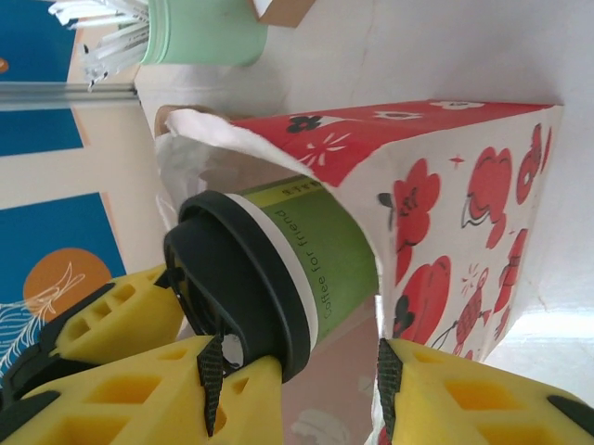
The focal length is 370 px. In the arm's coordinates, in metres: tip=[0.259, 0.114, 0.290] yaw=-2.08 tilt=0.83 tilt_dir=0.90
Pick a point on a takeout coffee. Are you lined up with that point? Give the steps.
Takeout coffee: pixel (325, 269)
Where the gripper would land if lowered vertically: (572, 183)
Gap right in the picture ≈ -0.025 m
Gap up in the picture ≈ 0.002 m
Picture right, in the arm's axes = (cos(yaw), sin(yaw)) = (cos(-2.08), sin(-2.08)) = (-0.487, -0.873)
Picture up, in the arm's axes = (-sin(yaw), cos(yaw)) = (0.873, -0.487)
Move = gap right * picture right + gap up * picture up = -0.025 * (-0.487, -0.873) + 0.002 * (0.873, -0.487) = (0.014, 0.021) m
Goal = tip + move = (0.259, 0.114) + (0.014, 0.021) = (0.273, 0.135) m
Distance to move = sqrt(0.014^2 + 0.021^2) = 0.025 m
Lined up (within 0.02 m)? 0.025 >= 0.02, so no
